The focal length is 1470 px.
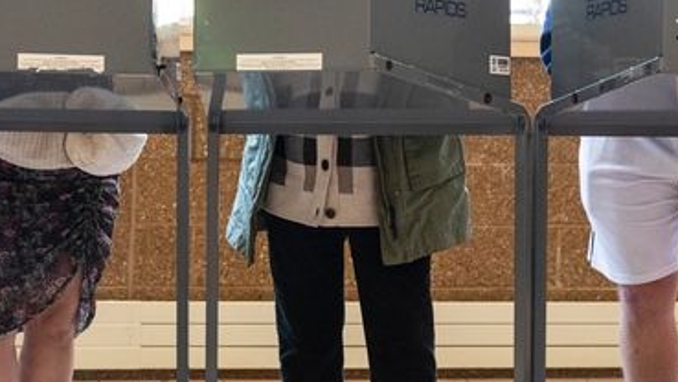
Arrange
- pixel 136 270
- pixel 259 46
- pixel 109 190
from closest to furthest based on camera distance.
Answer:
pixel 259 46
pixel 109 190
pixel 136 270

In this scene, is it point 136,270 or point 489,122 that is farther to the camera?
point 136,270

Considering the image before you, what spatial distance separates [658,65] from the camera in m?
2.25

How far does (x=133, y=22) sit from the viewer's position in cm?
230

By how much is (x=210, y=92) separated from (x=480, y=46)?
0.44 m

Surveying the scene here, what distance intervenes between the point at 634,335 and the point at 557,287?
1.50 metres

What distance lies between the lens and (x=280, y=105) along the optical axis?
2.42m

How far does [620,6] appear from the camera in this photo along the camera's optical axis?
7.70 feet

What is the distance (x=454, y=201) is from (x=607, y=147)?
0.34 metres

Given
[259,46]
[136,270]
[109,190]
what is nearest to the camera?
[259,46]

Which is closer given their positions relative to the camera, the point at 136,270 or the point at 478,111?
the point at 478,111

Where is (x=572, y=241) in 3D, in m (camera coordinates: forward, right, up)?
(4.25, 0.66, -0.14)

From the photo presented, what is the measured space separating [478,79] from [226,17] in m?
0.43

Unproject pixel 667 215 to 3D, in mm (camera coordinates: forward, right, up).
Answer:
(2701, 589, -44)

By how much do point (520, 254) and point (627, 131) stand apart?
27 centimetres

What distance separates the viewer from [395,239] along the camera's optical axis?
8.18ft

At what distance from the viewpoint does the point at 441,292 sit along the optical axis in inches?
165

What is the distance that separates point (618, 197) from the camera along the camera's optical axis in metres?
2.70

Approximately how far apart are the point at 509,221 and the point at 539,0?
2.16 feet

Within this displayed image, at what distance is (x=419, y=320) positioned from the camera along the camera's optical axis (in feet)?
8.39

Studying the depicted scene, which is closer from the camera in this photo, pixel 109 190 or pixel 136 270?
pixel 109 190

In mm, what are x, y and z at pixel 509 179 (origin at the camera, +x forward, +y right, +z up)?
(4216, 482, 35)

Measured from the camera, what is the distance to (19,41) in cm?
225
